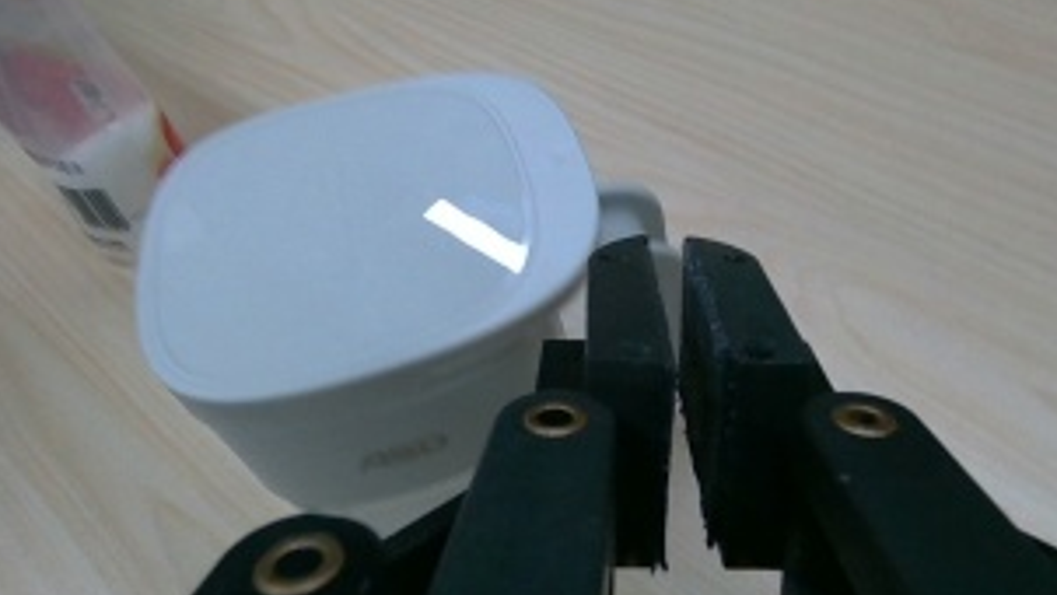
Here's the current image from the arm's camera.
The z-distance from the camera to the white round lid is 15 centimeters.
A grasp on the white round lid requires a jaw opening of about 9 centimeters.
